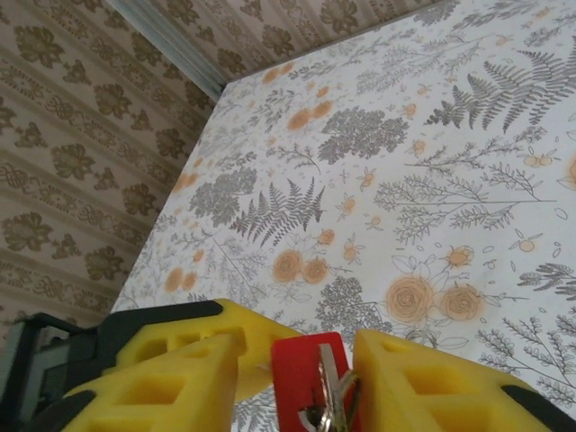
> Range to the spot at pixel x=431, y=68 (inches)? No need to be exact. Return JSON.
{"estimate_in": 16}
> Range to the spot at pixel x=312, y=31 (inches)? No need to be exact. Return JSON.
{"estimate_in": 24}
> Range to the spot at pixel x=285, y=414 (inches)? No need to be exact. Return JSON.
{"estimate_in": 3}
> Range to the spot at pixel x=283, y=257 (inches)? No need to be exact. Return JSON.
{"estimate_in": 16}
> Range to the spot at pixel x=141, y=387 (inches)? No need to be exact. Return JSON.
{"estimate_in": 3}
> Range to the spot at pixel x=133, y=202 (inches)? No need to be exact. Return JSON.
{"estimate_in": 28}
